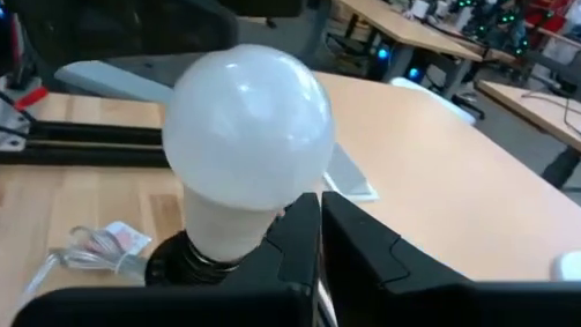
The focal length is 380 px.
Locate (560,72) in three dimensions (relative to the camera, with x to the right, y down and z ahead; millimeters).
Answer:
(2704, -911, 3677)

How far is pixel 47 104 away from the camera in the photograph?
0.572m

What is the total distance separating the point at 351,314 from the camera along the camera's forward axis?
3.06 inches

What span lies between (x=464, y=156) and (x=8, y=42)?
3.138 ft

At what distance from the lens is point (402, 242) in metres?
0.076

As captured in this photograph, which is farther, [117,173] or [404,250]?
[117,173]

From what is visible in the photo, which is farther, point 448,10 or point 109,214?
point 448,10

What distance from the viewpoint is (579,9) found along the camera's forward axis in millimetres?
3637

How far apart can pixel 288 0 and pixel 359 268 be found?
0.111 metres

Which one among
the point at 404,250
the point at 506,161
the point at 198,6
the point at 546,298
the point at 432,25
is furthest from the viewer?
the point at 432,25

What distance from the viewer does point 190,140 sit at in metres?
0.121

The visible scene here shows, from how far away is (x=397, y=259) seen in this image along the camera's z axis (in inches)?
2.66

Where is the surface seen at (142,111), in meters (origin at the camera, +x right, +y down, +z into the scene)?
(-0.255, -0.090, 0.647)

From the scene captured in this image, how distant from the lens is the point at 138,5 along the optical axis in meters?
0.118

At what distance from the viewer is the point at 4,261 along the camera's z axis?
0.357 m

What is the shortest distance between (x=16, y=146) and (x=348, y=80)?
35.93 inches

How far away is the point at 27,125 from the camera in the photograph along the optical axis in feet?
1.575

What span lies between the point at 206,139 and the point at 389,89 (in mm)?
1183

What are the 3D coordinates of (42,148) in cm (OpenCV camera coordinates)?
(-31.2, -1.9, 47.0)

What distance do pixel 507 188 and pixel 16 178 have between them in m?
0.907

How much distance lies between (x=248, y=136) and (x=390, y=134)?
32.59 inches

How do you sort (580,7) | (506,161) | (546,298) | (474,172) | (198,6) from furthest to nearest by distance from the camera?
(580,7) > (506,161) > (474,172) > (198,6) > (546,298)

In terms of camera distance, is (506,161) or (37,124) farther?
(506,161)
